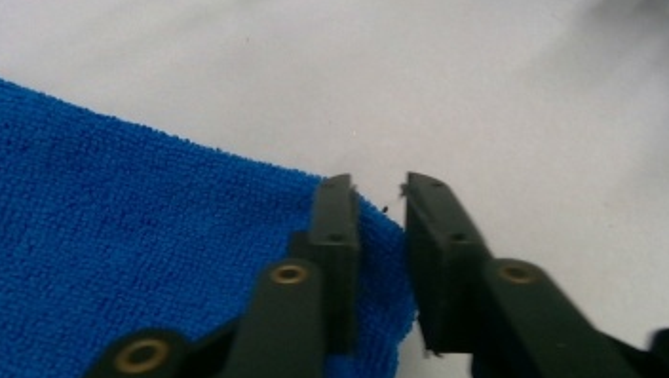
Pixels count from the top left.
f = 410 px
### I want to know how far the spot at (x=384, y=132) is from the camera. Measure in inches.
6.3 in

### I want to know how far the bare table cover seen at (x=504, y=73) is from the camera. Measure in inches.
7.2 in

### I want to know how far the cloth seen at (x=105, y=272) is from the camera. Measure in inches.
3.9 in

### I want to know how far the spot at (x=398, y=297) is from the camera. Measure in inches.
3.9 in

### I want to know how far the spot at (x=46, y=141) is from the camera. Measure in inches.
4.2 in

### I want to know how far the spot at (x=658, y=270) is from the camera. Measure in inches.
5.9 in

